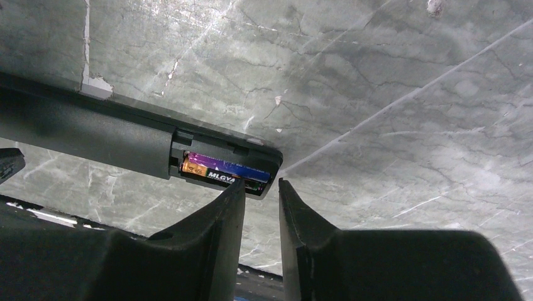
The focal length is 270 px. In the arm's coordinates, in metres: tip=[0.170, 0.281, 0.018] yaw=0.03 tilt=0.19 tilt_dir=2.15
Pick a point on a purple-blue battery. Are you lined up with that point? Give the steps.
Purple-blue battery: pixel (245, 172)
Spot straight below the gripper: (260, 183)
Offset right in the image ≈ -0.008 m
Offset up in the image ≈ 0.008 m
Image right, in the arm's axes = (cos(yaw), sin(yaw)) = (cos(0.03), sin(0.03)) = (1.000, 0.030)
Image up, in the arm's axes = (-sin(yaw), cos(yaw)) = (-0.030, 1.000)
Move = offset right · image right + offset up · image up = -0.008 · (1.000, 0.030) + 0.008 · (-0.030, 1.000) = (-0.008, 0.008) m
Target = tip + move = (0.170, 0.281) + (-0.008, 0.008) = (0.162, 0.289) m
Distance to move = √((-0.008)² + 0.008²) = 0.011 m
Lined up (within 0.02 m)? 0.011 < 0.02, so yes
